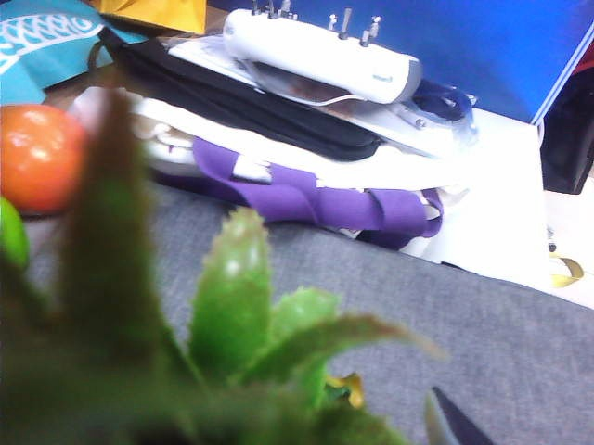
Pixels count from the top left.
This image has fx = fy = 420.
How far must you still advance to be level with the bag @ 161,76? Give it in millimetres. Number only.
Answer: 311
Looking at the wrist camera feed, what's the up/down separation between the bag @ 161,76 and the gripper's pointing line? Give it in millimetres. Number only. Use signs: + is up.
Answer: 14
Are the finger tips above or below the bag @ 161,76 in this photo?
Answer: below
